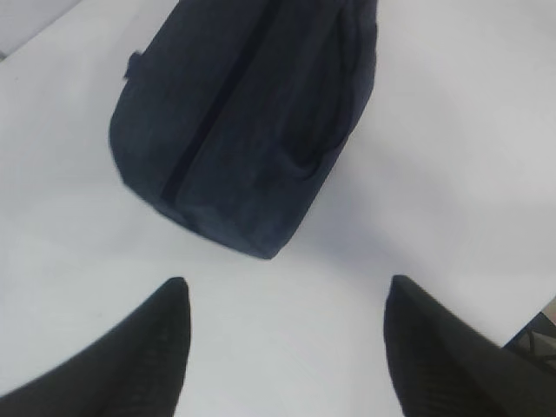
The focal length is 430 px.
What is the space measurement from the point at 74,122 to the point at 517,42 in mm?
486

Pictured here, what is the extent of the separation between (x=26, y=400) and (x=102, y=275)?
0.391 metres

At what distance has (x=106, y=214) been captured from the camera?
442 millimetres

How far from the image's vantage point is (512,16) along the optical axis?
1.544 feet

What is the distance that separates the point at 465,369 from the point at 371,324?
0.347 meters

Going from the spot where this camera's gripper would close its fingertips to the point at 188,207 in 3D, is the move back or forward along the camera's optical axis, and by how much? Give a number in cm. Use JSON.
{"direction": "forward", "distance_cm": 15.0}

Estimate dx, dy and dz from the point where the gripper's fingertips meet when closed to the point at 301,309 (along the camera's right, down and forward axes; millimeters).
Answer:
(20, 79, 290)

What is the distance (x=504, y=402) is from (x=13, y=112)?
53.8 cm

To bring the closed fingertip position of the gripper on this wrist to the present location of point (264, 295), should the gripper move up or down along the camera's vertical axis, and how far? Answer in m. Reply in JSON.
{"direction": "down", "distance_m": 0.067}

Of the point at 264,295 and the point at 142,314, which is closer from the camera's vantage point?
the point at 142,314

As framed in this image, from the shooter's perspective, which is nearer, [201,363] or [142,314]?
[142,314]

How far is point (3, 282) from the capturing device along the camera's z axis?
43.1 centimetres

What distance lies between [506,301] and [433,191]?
0.396 feet

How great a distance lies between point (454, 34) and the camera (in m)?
0.469

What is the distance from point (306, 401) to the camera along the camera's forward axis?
392 mm

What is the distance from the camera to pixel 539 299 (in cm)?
40.2

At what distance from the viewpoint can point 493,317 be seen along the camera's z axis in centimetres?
40.0

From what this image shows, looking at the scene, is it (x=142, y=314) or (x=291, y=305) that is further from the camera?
(x=291, y=305)

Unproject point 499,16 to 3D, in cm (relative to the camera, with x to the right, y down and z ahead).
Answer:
(24.2, -19.4, 47.1)

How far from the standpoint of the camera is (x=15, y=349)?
415mm

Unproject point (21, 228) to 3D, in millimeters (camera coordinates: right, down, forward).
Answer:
(-264, 35, 444)

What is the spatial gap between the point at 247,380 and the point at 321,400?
0.231 feet

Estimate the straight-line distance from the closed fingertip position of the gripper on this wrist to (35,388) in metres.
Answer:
0.066

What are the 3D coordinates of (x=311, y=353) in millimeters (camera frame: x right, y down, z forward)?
(31, 148, 401)

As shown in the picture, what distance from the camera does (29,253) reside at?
0.437m
